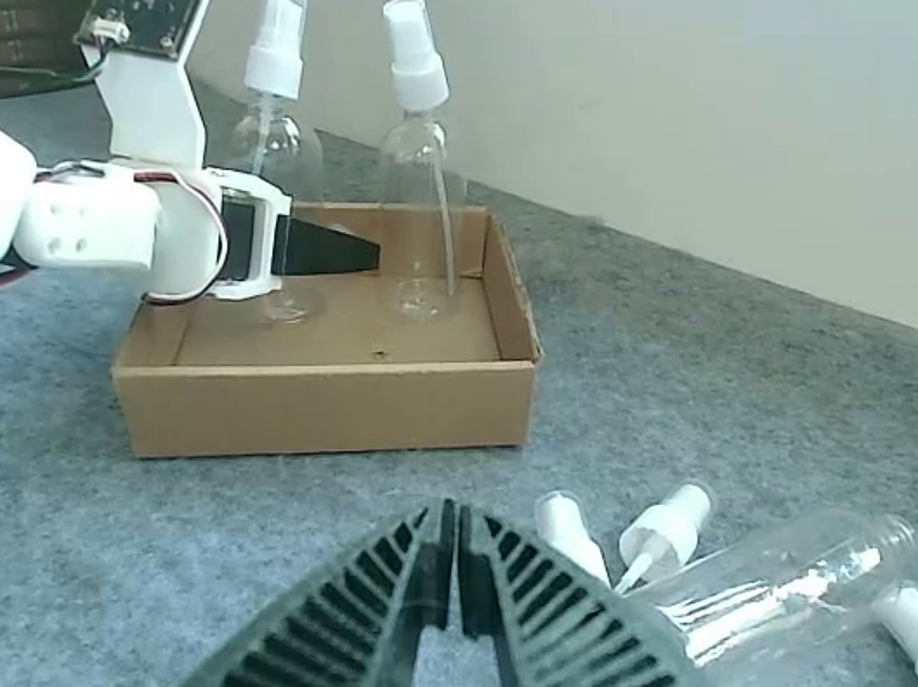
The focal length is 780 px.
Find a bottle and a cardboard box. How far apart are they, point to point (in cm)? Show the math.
Bottle: pixel (422, 198), depth ≈ 37.1 cm
Cardboard box: pixel (214, 380), depth ≈ 28.1 cm
Difference across the image ≈ 10.7 cm
Depth difference = 37.1 - 28.1 = 9.0 cm
Straight-line distance = sqrt(difference across the image^2 + depth difference^2) = sqrt(10.7^2 + 9.0^2) = 14.0 cm
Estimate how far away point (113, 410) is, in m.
0.324
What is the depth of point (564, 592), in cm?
10.2
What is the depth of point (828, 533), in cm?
30.0
